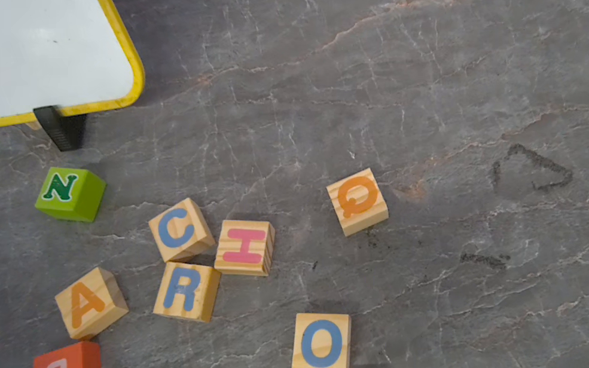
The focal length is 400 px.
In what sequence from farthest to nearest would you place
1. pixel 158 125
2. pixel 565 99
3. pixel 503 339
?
pixel 158 125
pixel 565 99
pixel 503 339

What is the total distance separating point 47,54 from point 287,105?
15.3 cm

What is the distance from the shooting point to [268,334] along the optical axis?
0.772 ft

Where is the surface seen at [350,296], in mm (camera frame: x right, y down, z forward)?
(35, 63, 233)

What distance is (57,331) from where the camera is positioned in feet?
0.89

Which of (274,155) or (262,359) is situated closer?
(262,359)

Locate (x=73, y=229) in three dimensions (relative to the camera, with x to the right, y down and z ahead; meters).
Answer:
(-0.148, 0.032, 0.303)

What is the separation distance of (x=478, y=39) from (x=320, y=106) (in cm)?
12.4

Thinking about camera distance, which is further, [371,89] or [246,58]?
[246,58]

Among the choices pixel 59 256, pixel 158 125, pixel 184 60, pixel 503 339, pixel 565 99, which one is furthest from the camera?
pixel 184 60

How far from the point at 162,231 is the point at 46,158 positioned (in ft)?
0.42

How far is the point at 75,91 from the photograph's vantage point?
0.31 metres

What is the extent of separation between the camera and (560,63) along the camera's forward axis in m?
0.27

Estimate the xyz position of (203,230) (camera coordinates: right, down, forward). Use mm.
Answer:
(-54, 28, 261)

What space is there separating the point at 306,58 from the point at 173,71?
105 millimetres

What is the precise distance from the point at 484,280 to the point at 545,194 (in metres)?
0.07

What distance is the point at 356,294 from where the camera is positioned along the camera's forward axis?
0.23 metres

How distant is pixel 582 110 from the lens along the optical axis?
249 millimetres

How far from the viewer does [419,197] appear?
250 millimetres

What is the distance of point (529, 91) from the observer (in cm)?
26.5

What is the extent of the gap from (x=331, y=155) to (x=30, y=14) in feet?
0.64

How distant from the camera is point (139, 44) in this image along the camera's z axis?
1.201 ft
